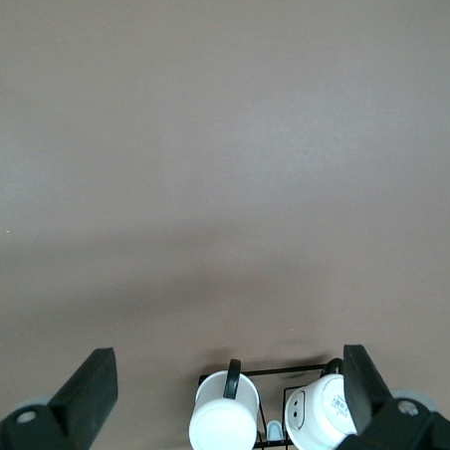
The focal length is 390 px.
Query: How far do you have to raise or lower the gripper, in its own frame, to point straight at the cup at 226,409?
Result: Down 21.9 cm.
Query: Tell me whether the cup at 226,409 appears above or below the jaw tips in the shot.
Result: Below.
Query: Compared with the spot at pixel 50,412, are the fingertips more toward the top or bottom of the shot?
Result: Top.
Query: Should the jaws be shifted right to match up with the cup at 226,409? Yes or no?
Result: No.
